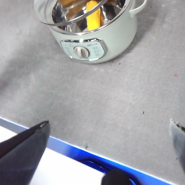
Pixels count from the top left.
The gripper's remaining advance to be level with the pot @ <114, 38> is 0.34 meters.
